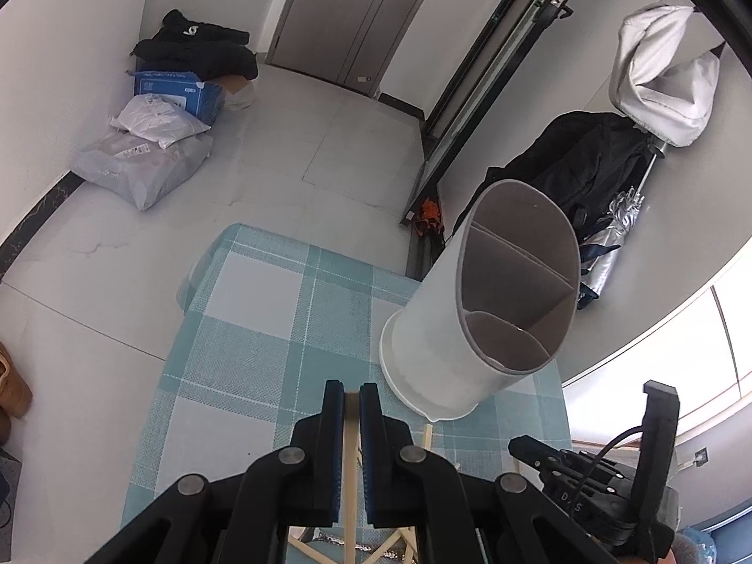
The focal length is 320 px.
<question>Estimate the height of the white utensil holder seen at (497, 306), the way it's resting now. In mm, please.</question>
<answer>about 169 millimeters</answer>
